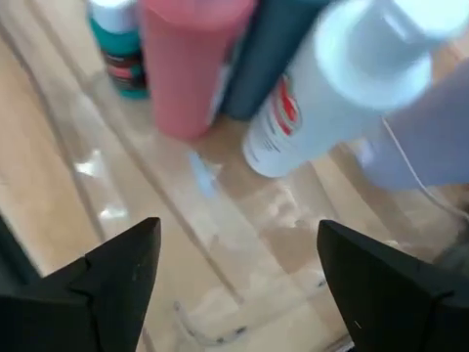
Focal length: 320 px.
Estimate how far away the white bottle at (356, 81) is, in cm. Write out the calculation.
True size: about 4.6 cm
Opposite edges: (301, 46), (398, 108)
Size in pixels = sqrt((398 - 301)^2 + (108 - 46)^2) = 115 px
Distance from the camera = focal length * true size / size in pixels = 320 * 4.6 / 115 = 12.8 cm
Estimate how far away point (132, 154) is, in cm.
24.4
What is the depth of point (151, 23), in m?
0.126
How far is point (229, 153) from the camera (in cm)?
25.4
